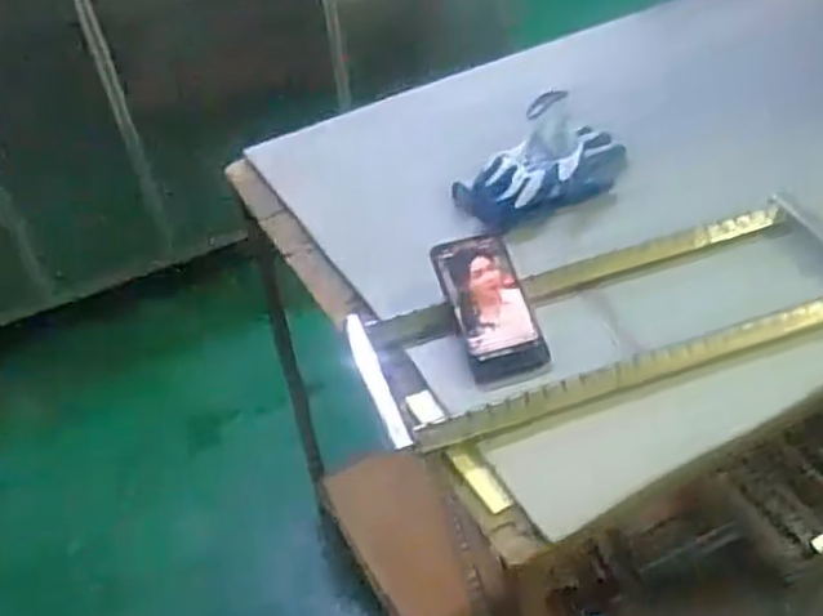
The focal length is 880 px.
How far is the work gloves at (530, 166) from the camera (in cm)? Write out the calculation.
Edges: (568, 92), (456, 206)
Physical size ≈ 18.8 cm
Size in the image = √((568 - 456)² + (206 - 92)²) = 160 px
Depth = focal length × physical size / size in the image = 880 × 18.8 / 160 = 103.4 cm
